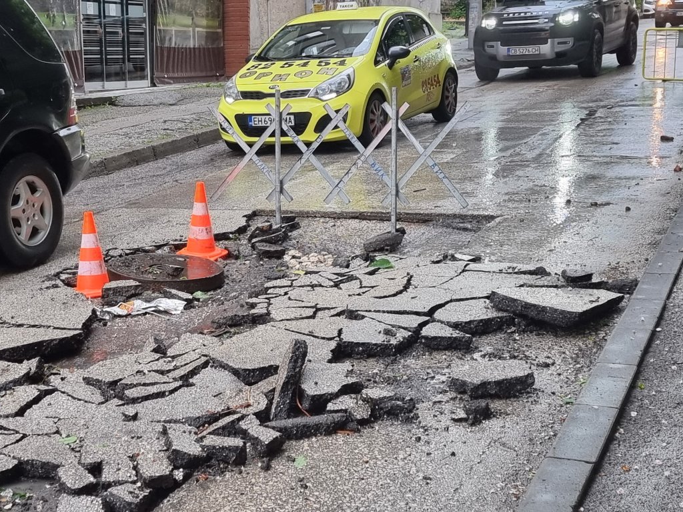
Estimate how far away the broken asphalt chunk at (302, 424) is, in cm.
385.7
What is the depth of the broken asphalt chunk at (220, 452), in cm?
360.9
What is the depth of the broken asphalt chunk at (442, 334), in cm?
478.9
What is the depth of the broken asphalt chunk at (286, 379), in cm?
413.3
